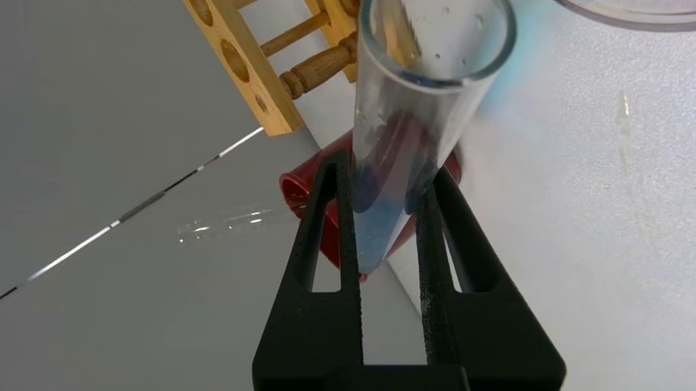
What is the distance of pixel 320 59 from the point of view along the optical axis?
212mm

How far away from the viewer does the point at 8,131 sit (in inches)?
13.02

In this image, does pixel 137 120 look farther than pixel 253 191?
No

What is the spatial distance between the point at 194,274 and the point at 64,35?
0.238m

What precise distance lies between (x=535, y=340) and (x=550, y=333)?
0.883ft

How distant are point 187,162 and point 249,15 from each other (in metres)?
0.148

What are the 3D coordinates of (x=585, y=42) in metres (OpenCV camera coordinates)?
(0.088, -0.057, 0.152)

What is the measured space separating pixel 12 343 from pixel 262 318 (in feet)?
0.699

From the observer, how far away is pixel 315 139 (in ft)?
1.413

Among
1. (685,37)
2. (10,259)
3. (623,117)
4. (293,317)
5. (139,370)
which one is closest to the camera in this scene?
(293,317)

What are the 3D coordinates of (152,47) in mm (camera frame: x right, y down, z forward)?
(-175, -133, 366)

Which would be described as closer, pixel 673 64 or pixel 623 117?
pixel 673 64

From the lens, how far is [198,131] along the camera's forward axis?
392 mm

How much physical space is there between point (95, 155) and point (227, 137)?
4.50 inches

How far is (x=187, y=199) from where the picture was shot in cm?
39.5

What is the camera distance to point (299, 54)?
1.122 ft

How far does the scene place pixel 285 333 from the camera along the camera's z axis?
2.96 inches

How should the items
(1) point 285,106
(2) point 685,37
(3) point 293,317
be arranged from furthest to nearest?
(1) point 285,106 → (2) point 685,37 → (3) point 293,317

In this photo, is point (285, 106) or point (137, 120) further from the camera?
point (137, 120)

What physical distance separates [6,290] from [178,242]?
0.451ft

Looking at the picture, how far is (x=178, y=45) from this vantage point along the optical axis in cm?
37.4

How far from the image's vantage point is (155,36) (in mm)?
366

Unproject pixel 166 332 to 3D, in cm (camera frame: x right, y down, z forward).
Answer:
(-17.4, 13.1, 40.2)
